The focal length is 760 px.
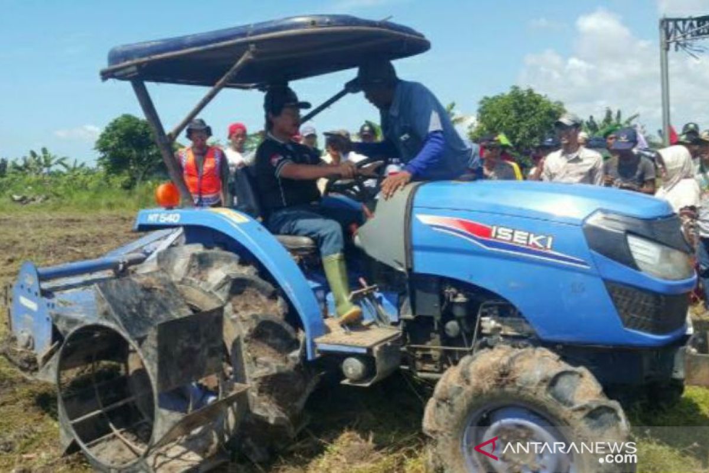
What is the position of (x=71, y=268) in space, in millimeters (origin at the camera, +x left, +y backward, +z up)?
(1759, -4715, -196)

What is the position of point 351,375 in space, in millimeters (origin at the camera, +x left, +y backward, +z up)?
(13, -3779, -690)

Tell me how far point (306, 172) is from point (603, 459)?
213 centimetres

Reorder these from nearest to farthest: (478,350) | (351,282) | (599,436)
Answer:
(599,436)
(478,350)
(351,282)

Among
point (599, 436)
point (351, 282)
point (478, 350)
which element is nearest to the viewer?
point (599, 436)

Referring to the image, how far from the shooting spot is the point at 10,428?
4461 millimetres

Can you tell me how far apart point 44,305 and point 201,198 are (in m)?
2.29

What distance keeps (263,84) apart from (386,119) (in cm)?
109

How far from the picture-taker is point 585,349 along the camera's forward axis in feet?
11.3

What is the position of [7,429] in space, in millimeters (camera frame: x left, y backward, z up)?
(2032, -4453, -1131)

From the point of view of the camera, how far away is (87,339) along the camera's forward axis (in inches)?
158

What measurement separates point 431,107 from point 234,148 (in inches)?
179

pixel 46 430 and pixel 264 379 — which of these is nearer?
pixel 264 379

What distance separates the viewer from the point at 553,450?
123 inches

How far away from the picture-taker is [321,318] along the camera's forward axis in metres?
3.92

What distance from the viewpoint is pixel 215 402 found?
3527 millimetres

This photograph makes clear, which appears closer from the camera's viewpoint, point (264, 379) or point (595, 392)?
point (595, 392)

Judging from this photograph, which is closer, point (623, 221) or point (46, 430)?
point (623, 221)

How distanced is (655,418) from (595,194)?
1.56m

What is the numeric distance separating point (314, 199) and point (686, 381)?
230cm

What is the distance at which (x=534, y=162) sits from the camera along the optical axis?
10.1 meters

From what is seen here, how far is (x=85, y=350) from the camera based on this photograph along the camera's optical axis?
160 inches

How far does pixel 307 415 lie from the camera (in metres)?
4.11
